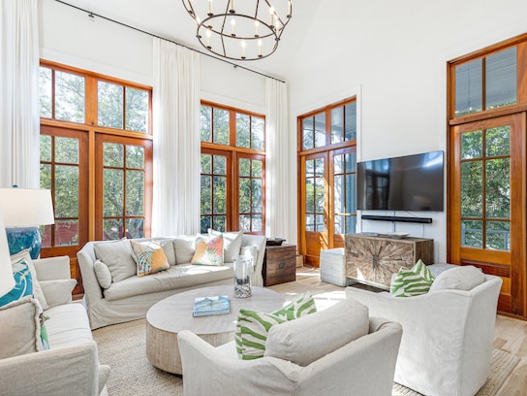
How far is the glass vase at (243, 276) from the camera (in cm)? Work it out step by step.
Edges: (242, 254), (242, 298)
Physical size ≈ 39.7 cm
Size in pixels = 298 - 254 = 44 px
Focal length ≈ 310 px
Distance = focal length × physical size / size in pixels = 310 × 39.7 / 44 = 279.7 cm
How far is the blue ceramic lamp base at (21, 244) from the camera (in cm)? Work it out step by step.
Edges: (7, 242), (41, 242)
Physical size ≈ 30.3 cm
Size in pixels = 41 - 7 = 34 px
Distance = focal length × physical size / size in pixels = 310 × 30.3 / 34 = 276.3 cm
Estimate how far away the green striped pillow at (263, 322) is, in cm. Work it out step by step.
Edges: (235, 329), (317, 311)
Physical size ≈ 34.7 cm
Size in pixels = √((317 - 235)² + (329 - 311)²) = 84 px
Distance = focal length × physical size / size in pixels = 310 × 34.7 / 84 = 128.1 cm
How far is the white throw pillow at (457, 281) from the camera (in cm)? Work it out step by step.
Edges: (434, 280), (486, 277)
Physical size ≈ 32.8 cm
Size in pixels = √((486 - 434)² + (280 - 277)²) = 52 px
Distance = focal length × physical size / size in pixels = 310 × 32.8 / 52 = 195.5 cm
